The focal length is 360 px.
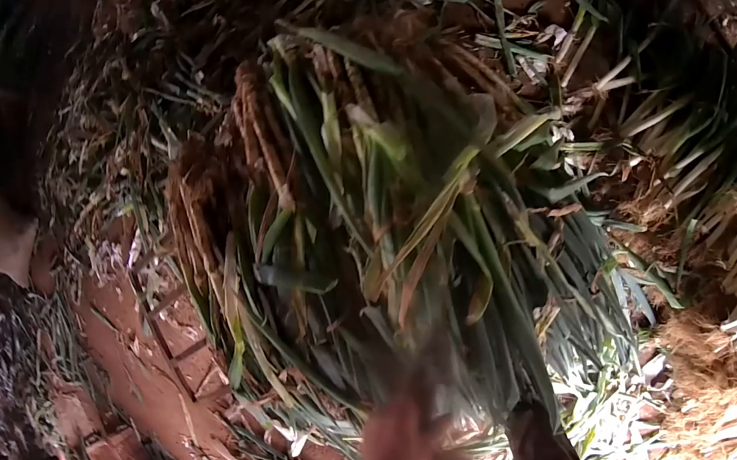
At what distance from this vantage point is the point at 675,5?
904mm

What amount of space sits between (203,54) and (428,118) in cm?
115.5

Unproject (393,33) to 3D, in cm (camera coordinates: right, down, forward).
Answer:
(4.3, -46.8, 76.4)

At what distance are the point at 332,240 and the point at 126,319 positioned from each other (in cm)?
144.2

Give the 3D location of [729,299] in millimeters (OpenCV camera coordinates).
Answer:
(1049, 176, 639)

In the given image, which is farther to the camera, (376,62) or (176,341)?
(176,341)

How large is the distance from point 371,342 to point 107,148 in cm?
166.9

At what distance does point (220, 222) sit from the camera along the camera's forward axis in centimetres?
90.8

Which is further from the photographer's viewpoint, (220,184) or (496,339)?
(220,184)

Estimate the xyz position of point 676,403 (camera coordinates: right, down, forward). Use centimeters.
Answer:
(116.1, 64.8, 87.0)

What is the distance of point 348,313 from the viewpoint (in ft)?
2.39

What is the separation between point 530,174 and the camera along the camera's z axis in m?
0.68

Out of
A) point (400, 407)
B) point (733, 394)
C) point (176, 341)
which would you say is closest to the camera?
point (400, 407)

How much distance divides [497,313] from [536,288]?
0.333 ft

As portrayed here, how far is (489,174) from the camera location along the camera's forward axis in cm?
64.8

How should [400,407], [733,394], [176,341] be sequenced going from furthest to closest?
[176,341] > [733,394] > [400,407]

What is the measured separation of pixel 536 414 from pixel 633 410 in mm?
804

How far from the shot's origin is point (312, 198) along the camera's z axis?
790 mm

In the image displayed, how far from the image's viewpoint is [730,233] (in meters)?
0.66

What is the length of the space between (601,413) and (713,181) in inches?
35.81

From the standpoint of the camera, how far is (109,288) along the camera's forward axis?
5.043ft

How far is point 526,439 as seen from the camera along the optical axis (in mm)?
569

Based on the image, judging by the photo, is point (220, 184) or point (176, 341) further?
point (176, 341)
